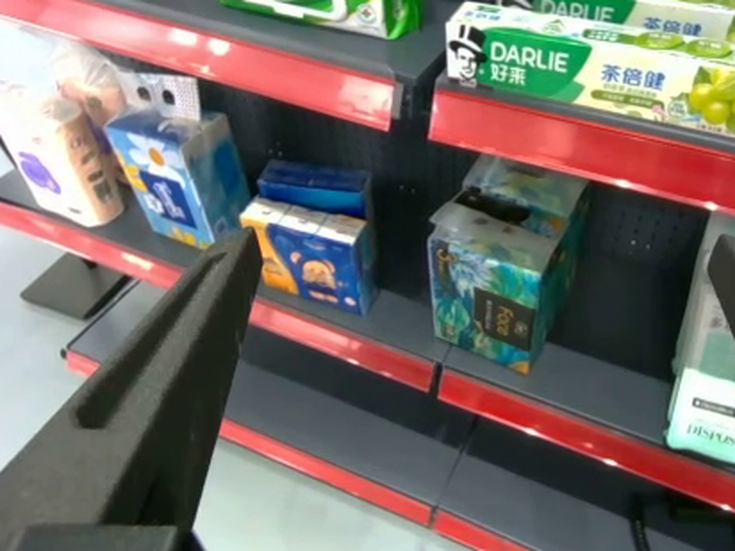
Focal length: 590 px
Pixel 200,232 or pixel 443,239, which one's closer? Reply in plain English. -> Pixel 443,239 is closest.
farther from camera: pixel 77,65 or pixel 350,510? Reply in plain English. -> Looks like pixel 350,510.
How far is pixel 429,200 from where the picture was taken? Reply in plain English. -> The camera is 84.6 cm from pixel 429,200.
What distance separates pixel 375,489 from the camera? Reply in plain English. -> I'd estimate 90.9 cm.
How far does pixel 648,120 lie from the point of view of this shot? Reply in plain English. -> Approximately 37.6 cm.
